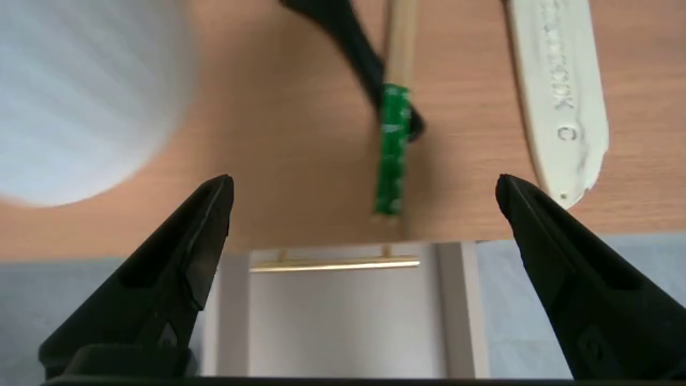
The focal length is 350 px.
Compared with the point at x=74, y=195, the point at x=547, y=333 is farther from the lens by 660 millimeters.
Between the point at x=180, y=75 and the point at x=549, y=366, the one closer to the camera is the point at x=180, y=75.
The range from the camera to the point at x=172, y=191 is 189 millimeters.
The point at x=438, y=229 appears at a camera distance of 178 millimeters.
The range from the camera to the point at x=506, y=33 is 200 millimeters.
